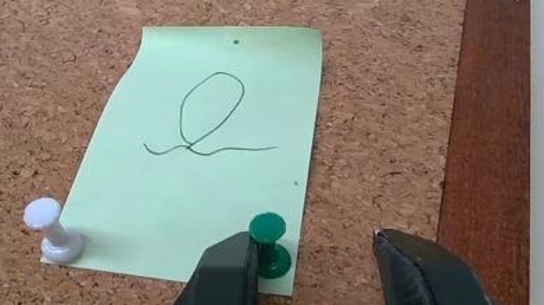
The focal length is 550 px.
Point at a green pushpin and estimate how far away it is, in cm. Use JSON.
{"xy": [267, 228], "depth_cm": 9.7}
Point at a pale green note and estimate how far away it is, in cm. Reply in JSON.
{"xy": [147, 210], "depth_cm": 11.4}
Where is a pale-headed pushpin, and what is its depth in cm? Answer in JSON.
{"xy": [61, 244], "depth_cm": 10.4}
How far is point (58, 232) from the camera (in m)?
0.101
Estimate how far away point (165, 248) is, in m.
0.109
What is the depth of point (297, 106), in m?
0.133
